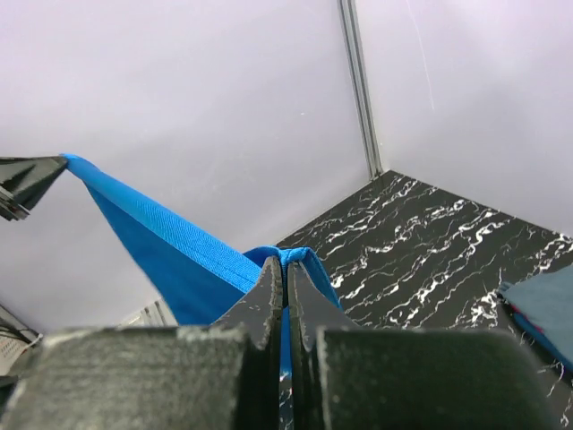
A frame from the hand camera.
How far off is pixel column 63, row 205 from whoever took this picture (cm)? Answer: In this image, the depth of pixel column 63, row 205 is roughly 72.6 centimeters.
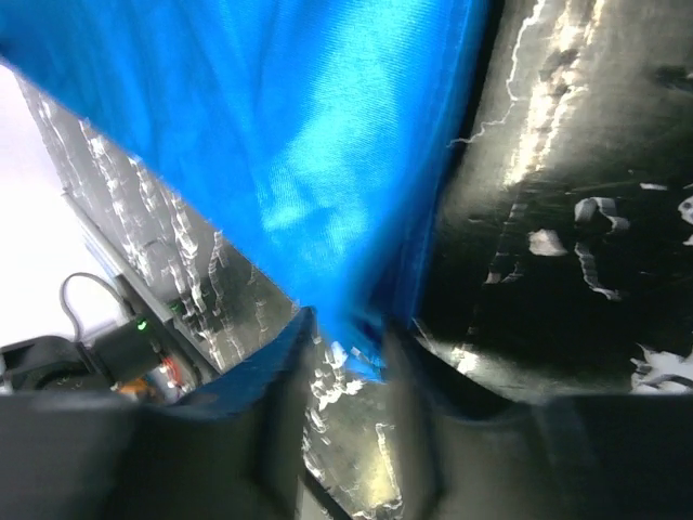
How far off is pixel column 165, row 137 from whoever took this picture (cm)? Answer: In this image, the depth of pixel column 165, row 137 is roughly 21.6 centimeters.
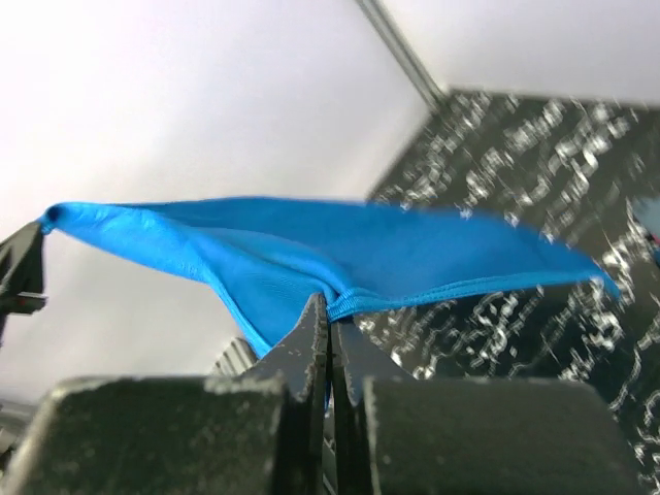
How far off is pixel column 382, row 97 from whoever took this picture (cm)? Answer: In this image, the depth of pixel column 382, row 97 is roughly 88.9 centimeters.
